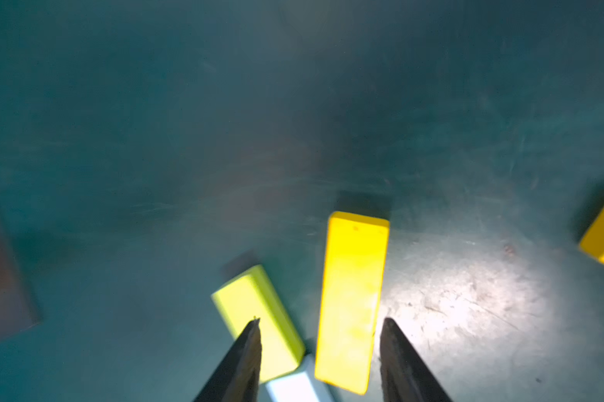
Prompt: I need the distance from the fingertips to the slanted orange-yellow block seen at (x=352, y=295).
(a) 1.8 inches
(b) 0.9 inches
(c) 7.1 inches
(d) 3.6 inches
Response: a

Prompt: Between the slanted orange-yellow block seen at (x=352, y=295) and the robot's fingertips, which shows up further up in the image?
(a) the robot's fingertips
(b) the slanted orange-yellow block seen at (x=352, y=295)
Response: b

